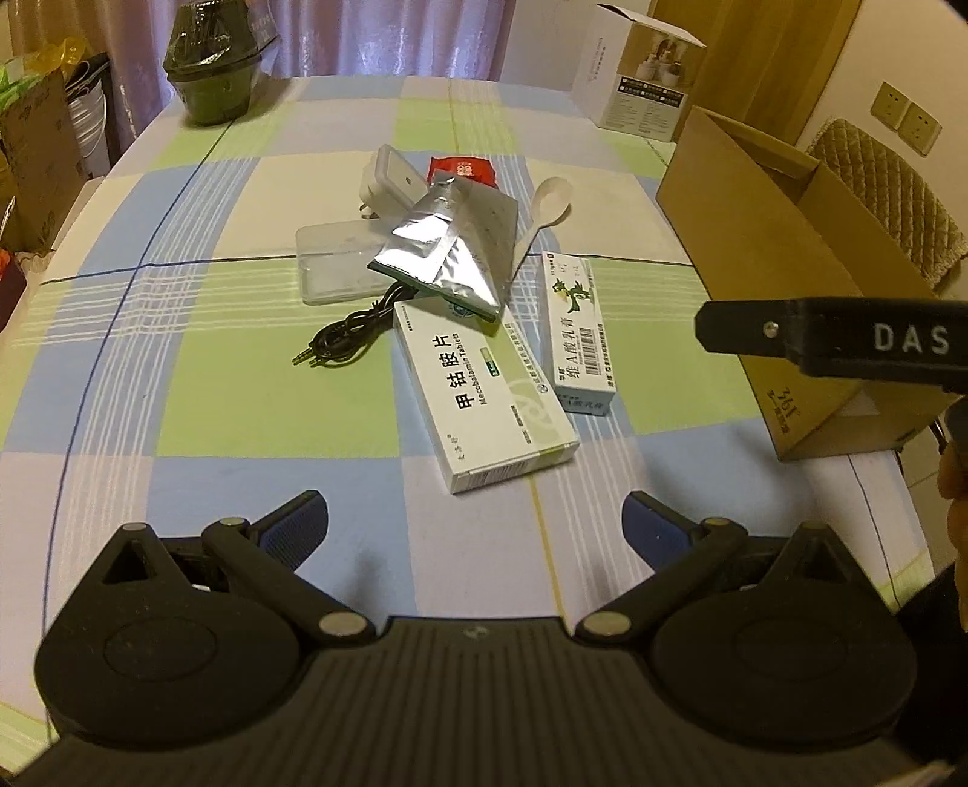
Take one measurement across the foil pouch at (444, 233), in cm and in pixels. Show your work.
Physical size ≈ 7.8 cm
Endpoints: (405, 216), (511, 263)
Apparent size = √((511 - 405)² + (263 - 216)²) = 116 px
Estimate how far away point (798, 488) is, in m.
0.272
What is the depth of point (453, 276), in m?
0.269
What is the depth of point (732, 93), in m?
0.661
